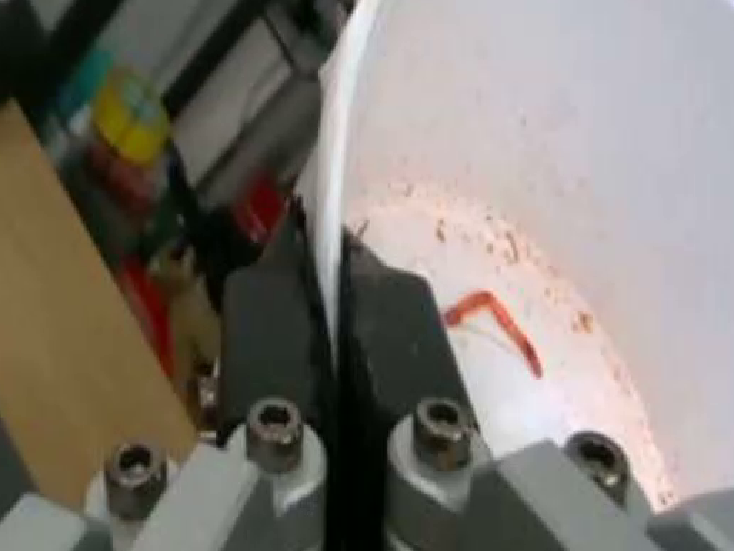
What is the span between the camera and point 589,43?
0.219m

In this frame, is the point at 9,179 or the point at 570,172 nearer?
the point at 570,172

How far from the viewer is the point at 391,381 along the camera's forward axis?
10.1 centimetres

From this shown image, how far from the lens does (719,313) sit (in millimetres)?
235

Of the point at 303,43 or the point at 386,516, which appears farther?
the point at 303,43

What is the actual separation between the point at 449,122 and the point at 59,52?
854 mm

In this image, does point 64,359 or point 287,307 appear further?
point 64,359

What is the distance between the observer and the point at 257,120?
5.981 feet

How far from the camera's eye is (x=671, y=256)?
0.238 metres

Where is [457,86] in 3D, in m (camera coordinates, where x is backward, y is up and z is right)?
(-0.211, 0.042, 0.026)

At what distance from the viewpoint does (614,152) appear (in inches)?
9.18

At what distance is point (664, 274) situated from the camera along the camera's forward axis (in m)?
0.240

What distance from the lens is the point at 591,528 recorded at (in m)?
0.076

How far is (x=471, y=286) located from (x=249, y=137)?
171.0 centimetres

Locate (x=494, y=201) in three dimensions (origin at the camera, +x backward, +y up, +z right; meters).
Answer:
(-0.235, 0.018, 0.040)

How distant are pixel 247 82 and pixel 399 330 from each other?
174.0 centimetres

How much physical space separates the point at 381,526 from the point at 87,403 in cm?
61.4

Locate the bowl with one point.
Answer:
(651,211)
